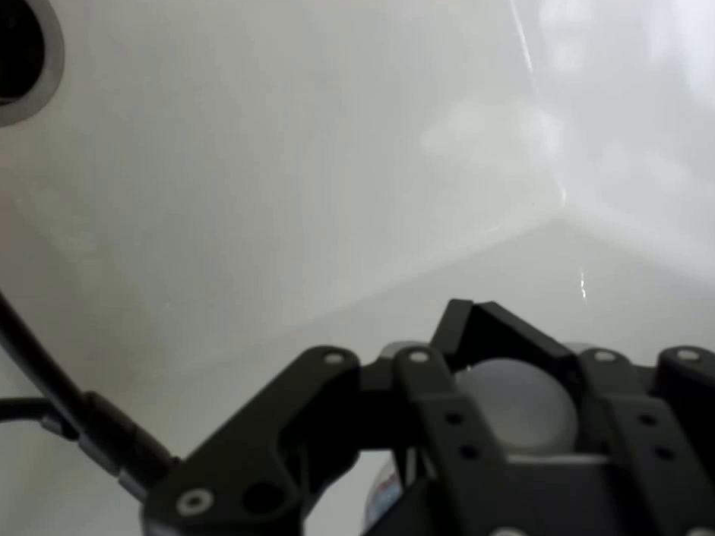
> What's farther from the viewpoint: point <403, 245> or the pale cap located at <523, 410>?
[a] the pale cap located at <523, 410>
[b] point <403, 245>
[b] point <403, 245>
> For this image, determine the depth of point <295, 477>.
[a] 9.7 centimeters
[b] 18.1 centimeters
[a] 9.7 centimeters
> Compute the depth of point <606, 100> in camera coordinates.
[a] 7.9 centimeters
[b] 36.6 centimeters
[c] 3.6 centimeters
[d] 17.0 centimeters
[b] 36.6 centimeters
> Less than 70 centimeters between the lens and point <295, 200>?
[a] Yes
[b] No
[a] Yes
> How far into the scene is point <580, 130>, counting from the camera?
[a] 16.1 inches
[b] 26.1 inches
[a] 16.1 inches
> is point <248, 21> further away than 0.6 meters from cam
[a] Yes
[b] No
[b] No
